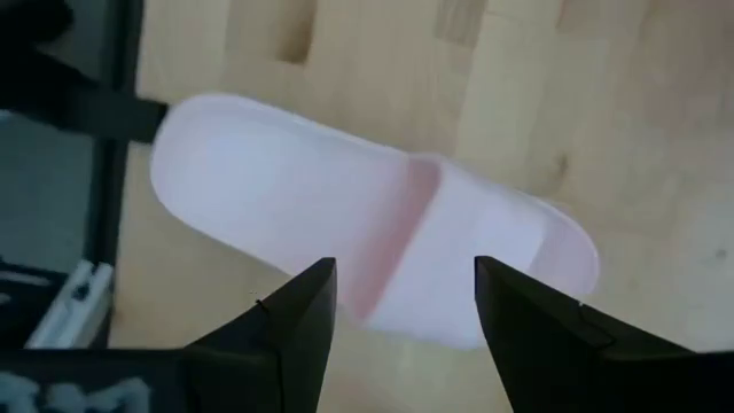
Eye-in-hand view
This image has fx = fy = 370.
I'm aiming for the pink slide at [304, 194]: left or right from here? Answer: left
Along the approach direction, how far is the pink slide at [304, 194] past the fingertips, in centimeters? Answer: around 8 cm
